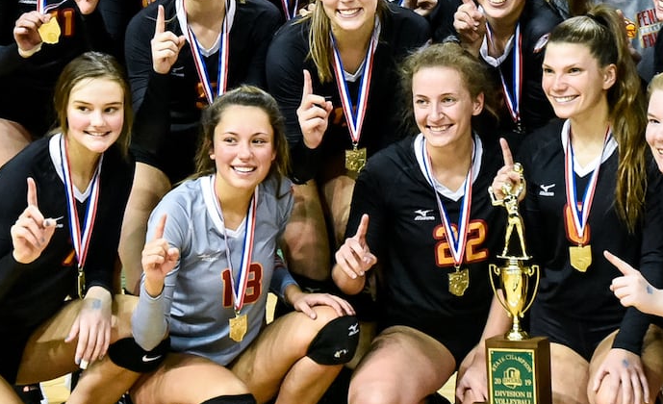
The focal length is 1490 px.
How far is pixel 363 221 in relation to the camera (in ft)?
13.0

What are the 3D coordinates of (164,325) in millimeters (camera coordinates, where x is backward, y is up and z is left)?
(-3914, -315, 425)

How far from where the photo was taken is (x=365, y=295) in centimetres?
419

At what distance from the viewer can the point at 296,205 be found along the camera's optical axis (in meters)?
4.22

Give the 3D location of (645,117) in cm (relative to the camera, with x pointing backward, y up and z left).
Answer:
(-386, 22, -82)

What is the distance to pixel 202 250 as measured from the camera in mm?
3930

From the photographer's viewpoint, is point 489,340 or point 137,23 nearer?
point 489,340

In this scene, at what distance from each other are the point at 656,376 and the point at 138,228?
158cm

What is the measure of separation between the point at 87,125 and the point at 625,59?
4.58ft

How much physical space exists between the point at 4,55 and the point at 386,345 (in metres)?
1.36

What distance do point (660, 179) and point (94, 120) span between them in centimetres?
144

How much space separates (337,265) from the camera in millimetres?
3975

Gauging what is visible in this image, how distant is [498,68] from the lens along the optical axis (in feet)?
13.7

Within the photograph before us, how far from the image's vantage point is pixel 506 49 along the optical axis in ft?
13.7

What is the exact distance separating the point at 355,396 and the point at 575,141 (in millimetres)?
890

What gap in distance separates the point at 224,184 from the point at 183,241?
0.18 m

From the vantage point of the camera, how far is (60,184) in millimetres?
3951

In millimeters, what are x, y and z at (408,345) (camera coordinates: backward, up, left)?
(-4028, -386, -208)

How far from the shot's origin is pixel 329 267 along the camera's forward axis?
14.0ft
